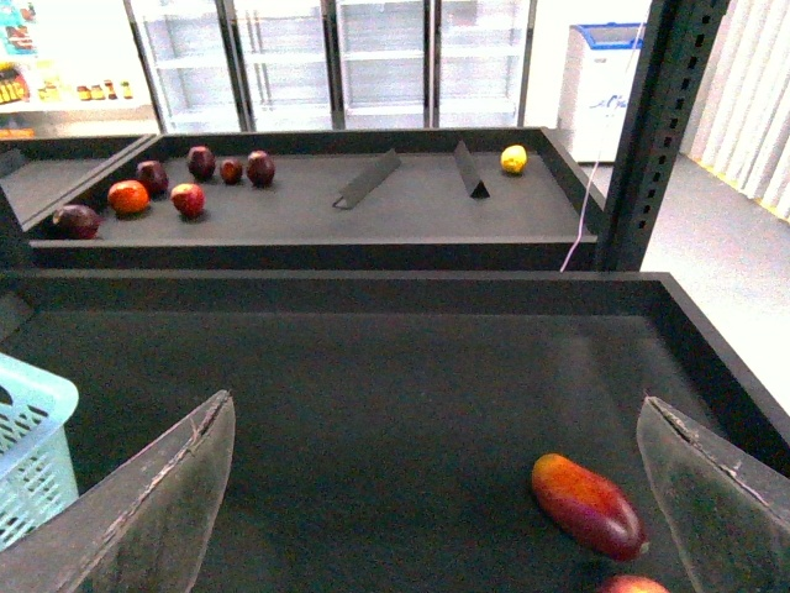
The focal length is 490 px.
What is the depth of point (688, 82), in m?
0.627
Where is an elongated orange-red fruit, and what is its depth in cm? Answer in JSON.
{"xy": [589, 504], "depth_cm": 47.2}
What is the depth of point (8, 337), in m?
0.798
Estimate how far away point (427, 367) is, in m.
0.716
